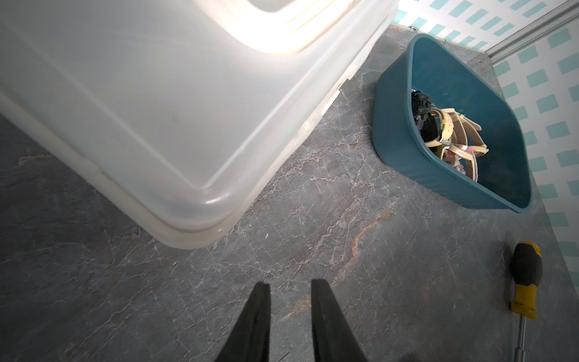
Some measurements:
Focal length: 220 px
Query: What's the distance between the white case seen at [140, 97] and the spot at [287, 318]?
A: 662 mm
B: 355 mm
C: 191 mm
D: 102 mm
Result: C
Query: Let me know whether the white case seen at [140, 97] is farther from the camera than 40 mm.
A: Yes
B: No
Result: A
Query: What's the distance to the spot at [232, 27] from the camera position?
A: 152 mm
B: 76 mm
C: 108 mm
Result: B
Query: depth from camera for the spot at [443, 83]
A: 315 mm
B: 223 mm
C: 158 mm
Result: A
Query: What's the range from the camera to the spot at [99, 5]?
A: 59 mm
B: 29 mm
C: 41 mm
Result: A
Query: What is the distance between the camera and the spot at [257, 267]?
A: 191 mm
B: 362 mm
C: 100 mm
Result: A
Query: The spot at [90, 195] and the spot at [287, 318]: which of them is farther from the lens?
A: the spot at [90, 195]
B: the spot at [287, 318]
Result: B
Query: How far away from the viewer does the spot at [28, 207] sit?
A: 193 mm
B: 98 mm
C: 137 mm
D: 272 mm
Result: C
